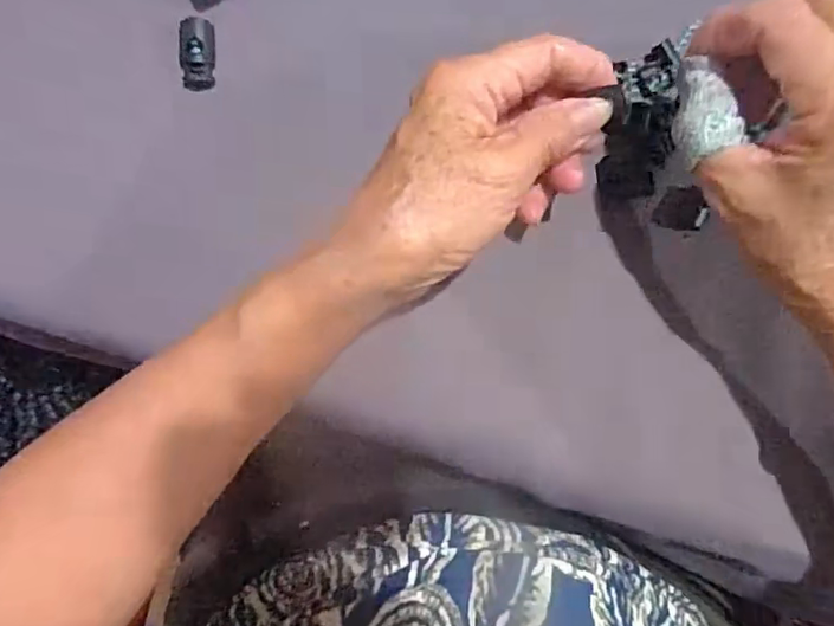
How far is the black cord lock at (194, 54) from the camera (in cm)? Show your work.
Endpoints: (196, 16), (196, 92)
Physical span ~ 3.4 cm
Span in pixels = 92 - 16 = 76 px
Focal length ~ 660 px
Depth = focal length * physical span / span in pixels = 660 * 3.4 / 76 = 29.5 cm
